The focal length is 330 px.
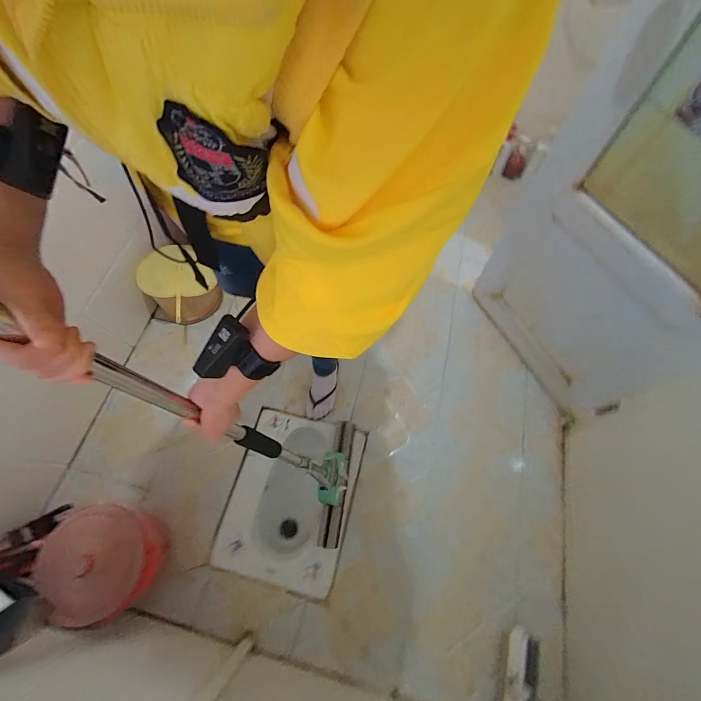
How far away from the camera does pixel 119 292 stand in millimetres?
1223

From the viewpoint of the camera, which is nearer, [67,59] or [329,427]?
[67,59]

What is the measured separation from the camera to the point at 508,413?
3.865 feet

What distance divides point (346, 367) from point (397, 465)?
38.2 centimetres

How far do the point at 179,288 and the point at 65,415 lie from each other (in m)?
0.596

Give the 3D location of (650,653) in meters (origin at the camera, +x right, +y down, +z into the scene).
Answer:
(0.649, 0.654, 0.712)

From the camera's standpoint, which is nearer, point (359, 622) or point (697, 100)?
point (697, 100)

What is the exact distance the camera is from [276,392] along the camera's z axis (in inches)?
46.65

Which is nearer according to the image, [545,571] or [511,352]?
[545,571]

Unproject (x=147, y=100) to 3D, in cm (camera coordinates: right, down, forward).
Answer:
(-9.3, -11.4, 15.1)

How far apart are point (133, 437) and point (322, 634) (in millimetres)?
863

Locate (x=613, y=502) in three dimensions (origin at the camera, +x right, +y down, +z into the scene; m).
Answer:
(0.719, 0.415, 0.902)

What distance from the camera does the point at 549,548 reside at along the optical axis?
0.966 m

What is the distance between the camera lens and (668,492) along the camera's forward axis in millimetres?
792

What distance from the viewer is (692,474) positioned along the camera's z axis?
745mm

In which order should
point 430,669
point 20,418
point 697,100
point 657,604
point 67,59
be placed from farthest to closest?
1. point 20,418
2. point 430,669
3. point 657,604
4. point 697,100
5. point 67,59

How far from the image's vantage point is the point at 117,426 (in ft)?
3.793

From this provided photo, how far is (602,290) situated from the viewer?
81.1cm

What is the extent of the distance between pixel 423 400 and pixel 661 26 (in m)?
0.999

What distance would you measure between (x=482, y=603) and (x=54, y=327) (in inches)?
45.40

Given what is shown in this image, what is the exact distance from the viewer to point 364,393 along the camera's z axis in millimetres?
1196

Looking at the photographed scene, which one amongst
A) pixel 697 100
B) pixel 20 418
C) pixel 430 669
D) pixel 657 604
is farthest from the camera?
pixel 20 418

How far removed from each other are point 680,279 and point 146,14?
933 mm
